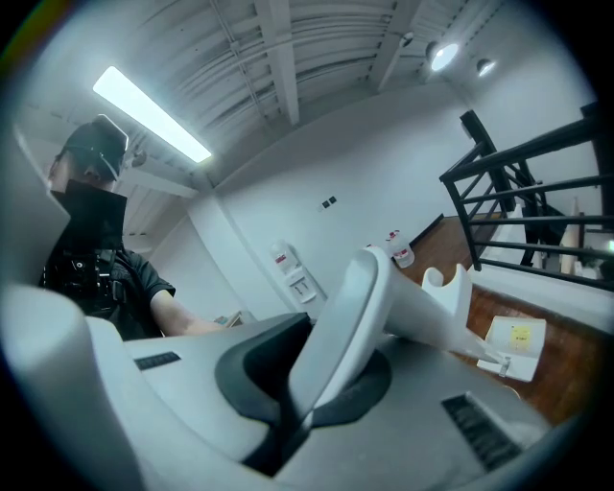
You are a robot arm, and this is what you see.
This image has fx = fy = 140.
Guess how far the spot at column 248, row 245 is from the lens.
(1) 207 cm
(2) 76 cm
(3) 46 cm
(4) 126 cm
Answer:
1
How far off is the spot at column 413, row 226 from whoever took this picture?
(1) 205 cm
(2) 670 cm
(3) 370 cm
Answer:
1
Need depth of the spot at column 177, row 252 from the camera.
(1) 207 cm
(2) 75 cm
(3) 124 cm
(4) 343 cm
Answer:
1
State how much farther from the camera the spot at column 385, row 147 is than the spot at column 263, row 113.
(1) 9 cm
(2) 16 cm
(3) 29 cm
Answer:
3
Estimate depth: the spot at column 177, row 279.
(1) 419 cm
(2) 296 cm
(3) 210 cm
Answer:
3
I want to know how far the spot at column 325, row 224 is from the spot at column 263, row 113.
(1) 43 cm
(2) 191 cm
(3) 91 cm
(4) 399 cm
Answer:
2
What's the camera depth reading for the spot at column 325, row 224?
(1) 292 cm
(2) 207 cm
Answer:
2
